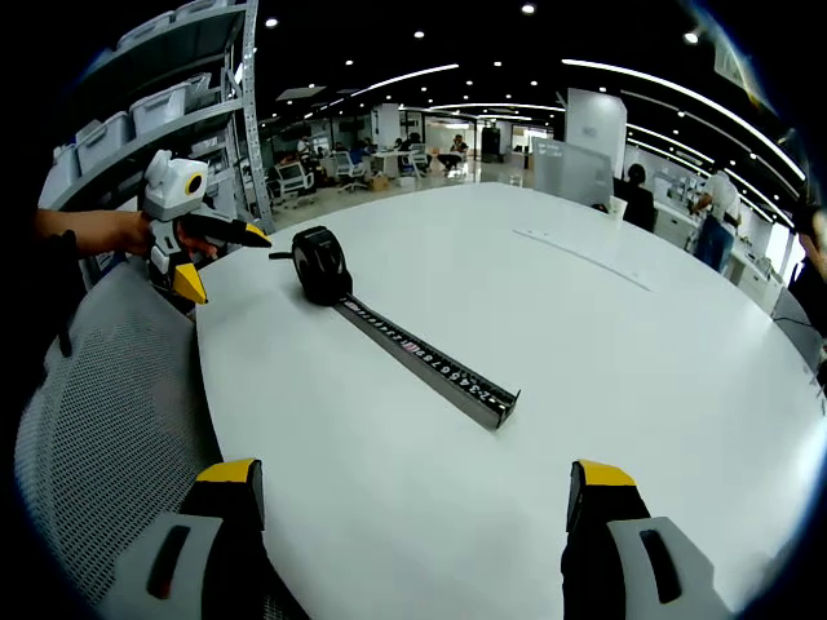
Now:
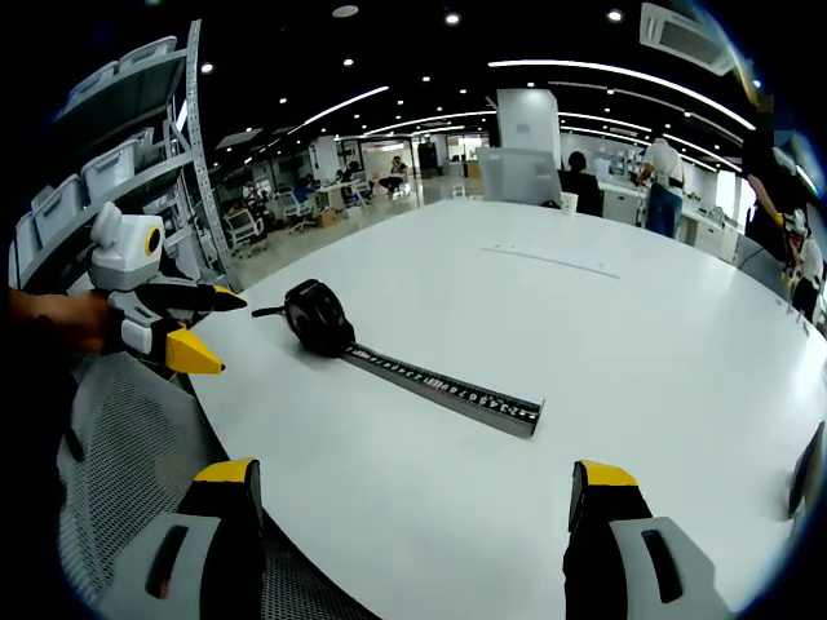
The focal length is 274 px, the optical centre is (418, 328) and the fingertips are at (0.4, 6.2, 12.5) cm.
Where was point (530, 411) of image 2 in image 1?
[502, 400]
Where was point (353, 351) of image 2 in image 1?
[345, 302]
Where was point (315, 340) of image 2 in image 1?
[313, 285]
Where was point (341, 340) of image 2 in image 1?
[339, 290]
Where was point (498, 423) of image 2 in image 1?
[464, 404]
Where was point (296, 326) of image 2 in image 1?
[299, 270]
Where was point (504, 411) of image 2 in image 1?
[473, 393]
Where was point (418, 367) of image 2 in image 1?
[400, 328]
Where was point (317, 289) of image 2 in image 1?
[321, 236]
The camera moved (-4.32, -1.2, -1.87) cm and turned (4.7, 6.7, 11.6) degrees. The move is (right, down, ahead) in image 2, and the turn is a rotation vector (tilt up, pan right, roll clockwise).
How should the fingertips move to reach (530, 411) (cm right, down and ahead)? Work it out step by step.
Match in image 1: (502, 400)
Lens distortion: too large to triangulate
Depth by eye ≈ 20.7 cm
Right of the camera ≈ 9.3 cm
Down from the camera ≈ 6.9 cm
From the fingertips = (right, down, depth) − fingertips = (9.3, 6.9, 20.7) − (0.4, 6.2, 12.5) = (8.9, 0.7, 8.2) cm
Between the fingers? no
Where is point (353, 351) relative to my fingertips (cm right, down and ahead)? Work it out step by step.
Match in image 1: (345, 302)
Lens distortion: small
Without the rotation = (345, 302) rotated by (-4.7, -6.7, -11.6) degrees = (308, 343)
Shift in x = 308 − 353 = -45 px
Pixels from centre = 308 − 418 = -110 px
Depth = (focal length × move right − pixels from centre × move ahead) / shift = (274 × (-4.32) − (-110) × (-1.87)) / (-45) = (-1183.68 − 205.7) / (-45) = -1389.38 / (-45) = 30.9 cm
Right of the camera ≈ -7.5 cm
Down from the camera ≈ 2.7 cm
From the fingertips = (right, down, depth) − fingertips = (-7.5, 2.7, 30.9) − (0.4, 6.2, 12.5) = (-7.9, -3.5, 18.4) cm
Between the fingers? no
